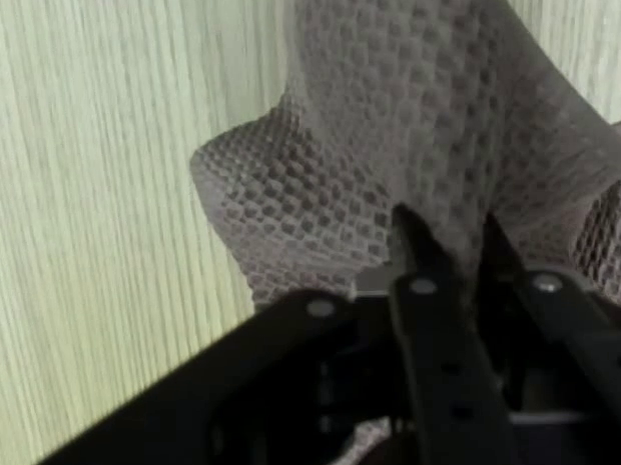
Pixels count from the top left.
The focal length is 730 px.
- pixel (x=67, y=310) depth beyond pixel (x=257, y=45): 6.5 cm
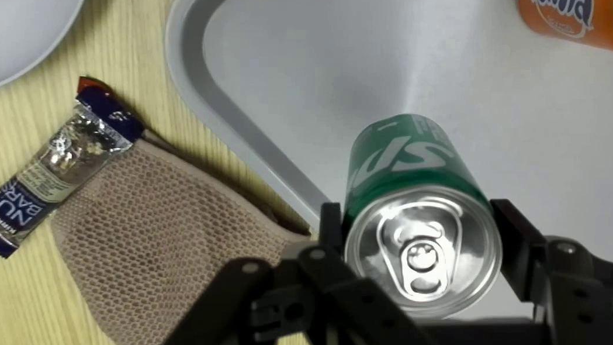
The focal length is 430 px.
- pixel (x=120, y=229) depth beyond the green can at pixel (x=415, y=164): 17.1 cm
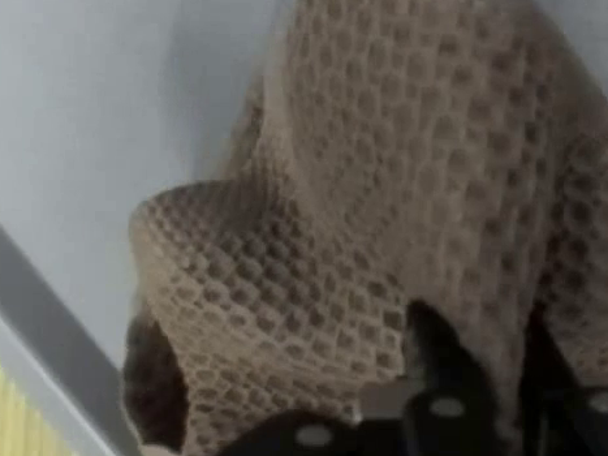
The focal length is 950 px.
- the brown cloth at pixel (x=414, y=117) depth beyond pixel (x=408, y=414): 3.4 cm
